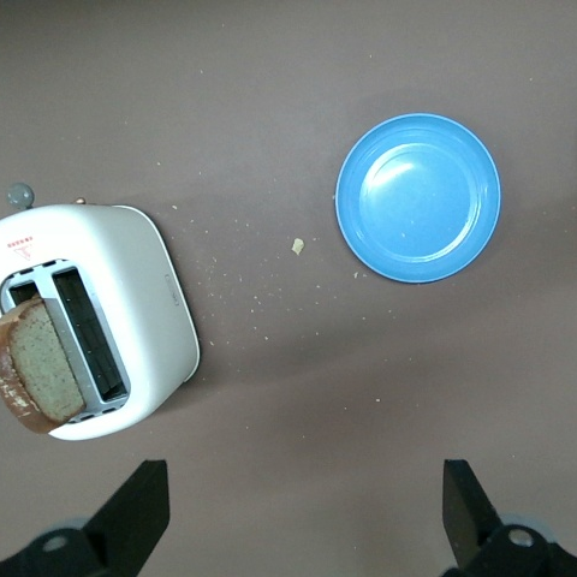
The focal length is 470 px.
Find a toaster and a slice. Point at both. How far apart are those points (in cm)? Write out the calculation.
Toaster: pixel (96, 261), depth ≈ 41.9 cm
Slice: pixel (24, 355), depth ≈ 37.4 cm
Gap in the image plane ≈ 8.7 cm
Depth gap = 41.9 − 37.4 = 4.5 cm
Distance = √(gap in the image plane² + depth gap²) = √(8.7² + 4.5²) = 9.8 cm
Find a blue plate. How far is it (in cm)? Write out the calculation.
Location: (420, 189)
Opposite edges: (417, 113), (417, 281)
Size in pixels = 281 − 113 = 168 px
True size ≈ 20.0 cm
Depth = focal length × true size / size in pixels = 470 × 20.0 / 168 = 56.0 cm
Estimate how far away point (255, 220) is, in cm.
57.5
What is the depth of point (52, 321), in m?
0.43
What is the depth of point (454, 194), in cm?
56.9
